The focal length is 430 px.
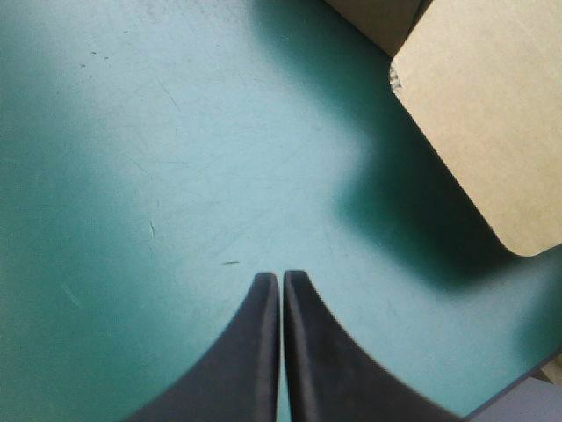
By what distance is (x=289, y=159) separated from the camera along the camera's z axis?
0.282 meters

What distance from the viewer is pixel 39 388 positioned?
21.4 centimetres

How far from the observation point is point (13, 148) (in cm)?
27.2

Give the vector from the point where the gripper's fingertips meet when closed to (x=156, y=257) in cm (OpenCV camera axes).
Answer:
(-7.0, 0.7, 12.7)

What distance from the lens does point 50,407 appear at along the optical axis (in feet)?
0.693

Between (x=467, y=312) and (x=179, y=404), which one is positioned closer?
(x=179, y=404)

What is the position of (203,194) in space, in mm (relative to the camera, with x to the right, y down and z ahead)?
(-46, 3, 267)

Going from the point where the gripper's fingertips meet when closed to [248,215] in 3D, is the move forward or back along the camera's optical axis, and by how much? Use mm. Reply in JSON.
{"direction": "forward", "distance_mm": 143}

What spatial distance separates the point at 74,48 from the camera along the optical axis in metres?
0.310

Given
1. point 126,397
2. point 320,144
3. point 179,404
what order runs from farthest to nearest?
point 320,144, point 126,397, point 179,404

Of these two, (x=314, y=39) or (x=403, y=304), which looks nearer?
(x=403, y=304)

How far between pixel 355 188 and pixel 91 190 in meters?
0.162

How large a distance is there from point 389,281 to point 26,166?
0.746ft

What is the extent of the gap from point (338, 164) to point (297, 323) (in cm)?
20.3

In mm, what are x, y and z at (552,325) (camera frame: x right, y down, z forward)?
(154, 76, 246)

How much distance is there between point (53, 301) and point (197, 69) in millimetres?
175

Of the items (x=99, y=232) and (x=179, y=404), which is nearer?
(x=179, y=404)

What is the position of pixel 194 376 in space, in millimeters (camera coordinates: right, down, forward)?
(-13, 30, 70)

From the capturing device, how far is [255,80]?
12.21 inches

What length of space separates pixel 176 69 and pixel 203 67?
0.019 metres

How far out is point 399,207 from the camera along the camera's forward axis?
272mm

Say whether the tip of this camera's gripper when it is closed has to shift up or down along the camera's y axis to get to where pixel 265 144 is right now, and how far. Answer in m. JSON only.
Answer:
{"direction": "up", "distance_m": 0.061}

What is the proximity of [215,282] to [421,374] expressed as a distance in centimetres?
12.0

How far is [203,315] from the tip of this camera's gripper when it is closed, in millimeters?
128

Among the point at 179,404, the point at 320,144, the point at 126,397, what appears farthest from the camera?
the point at 320,144

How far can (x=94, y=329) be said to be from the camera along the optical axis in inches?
8.98

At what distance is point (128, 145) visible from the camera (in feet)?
0.914
